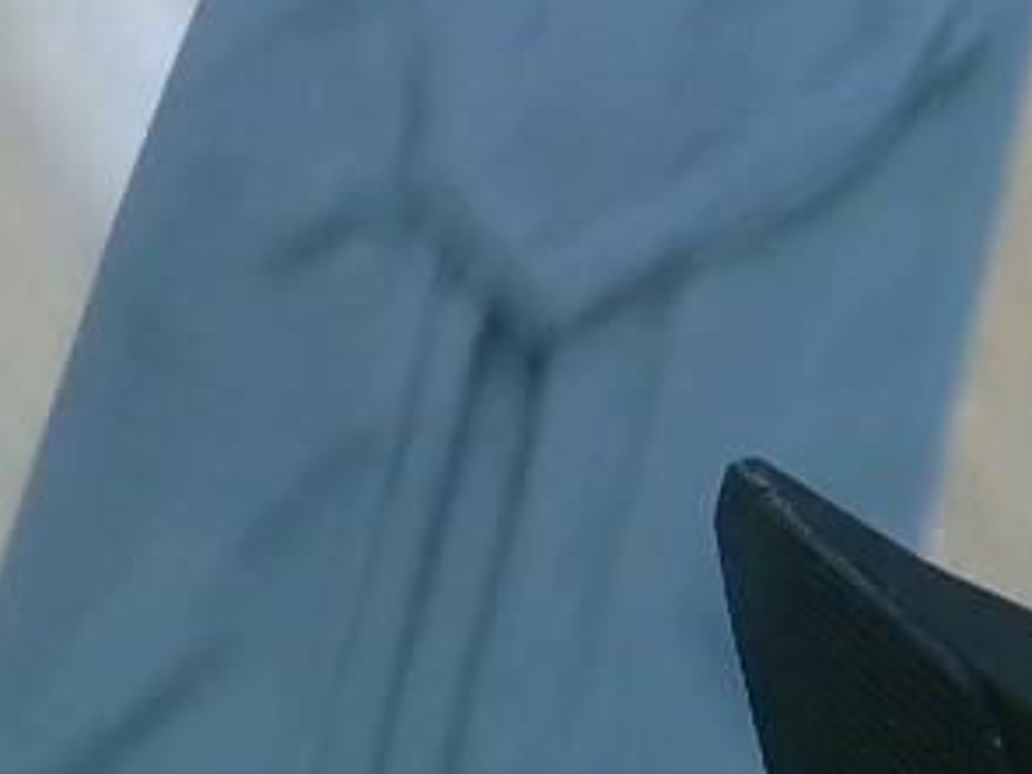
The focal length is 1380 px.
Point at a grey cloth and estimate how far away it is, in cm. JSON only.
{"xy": [568, 183], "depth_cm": 35.2}
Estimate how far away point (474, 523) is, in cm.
34.6
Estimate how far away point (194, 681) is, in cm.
33.8
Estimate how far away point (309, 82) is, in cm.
36.3
